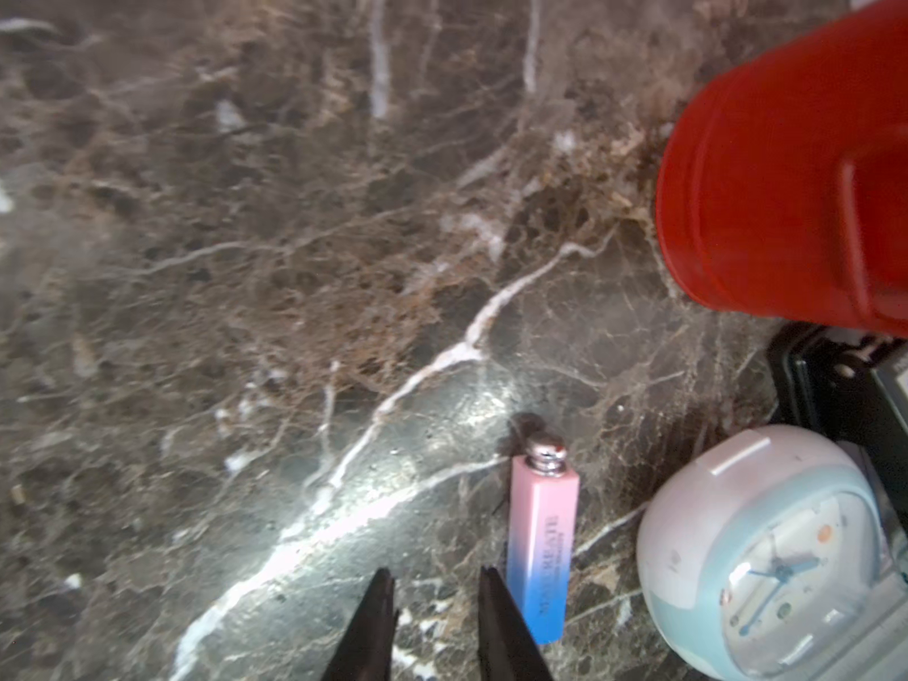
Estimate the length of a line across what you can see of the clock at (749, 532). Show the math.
Actual span: about 10.2 cm
Edge pixels: (704, 453), (817, 652)
Span in the image = sqrt((817 - 704)^2 + (652 - 453)^2) = 229 px
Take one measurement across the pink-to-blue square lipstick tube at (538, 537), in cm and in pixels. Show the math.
Actual span: about 2.4 cm
Edge pixels: (509, 536), (572, 540)
Span in the image = sqrt((572 - 509)^2 + (540 - 536)^2) = 63 px
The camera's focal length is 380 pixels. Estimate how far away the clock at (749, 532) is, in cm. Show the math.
Distance from the camera = focal length * actual span / span in the image = 380 * 10.2 / 229 = 16.9 cm
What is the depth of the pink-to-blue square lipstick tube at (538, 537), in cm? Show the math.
Distance from the camera = focal length * actual span / span in the image = 380 * 2.4 / 63 = 14.5 cm
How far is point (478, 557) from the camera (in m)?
0.165
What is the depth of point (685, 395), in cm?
17.2
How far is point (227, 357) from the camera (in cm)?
12.9
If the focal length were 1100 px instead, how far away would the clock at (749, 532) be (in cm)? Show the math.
Distance from the camera = focal length * actual span / span in the image = 1100 * 10.2 / 229 = 49.0 cm
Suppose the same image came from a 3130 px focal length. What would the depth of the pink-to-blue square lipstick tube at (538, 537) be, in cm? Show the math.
Distance from the camera = focal length * actual span / span in the image = 3130 * 2.4 / 63 = 119.2 cm
